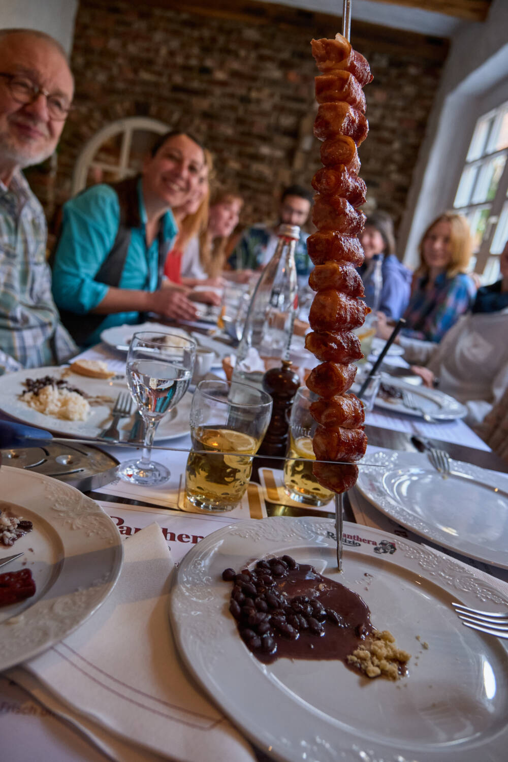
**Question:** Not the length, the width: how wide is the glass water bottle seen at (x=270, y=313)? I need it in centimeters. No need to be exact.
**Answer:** 8cm

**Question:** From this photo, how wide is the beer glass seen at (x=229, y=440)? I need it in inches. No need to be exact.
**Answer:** 3in

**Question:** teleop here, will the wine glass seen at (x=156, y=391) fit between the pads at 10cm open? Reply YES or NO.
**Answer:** YES

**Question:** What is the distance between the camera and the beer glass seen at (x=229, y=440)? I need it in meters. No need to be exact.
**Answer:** 0.69m

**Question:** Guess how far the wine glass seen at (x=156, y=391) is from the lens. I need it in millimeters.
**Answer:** 685mm

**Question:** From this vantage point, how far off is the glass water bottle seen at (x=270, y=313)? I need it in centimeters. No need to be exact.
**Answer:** 113cm

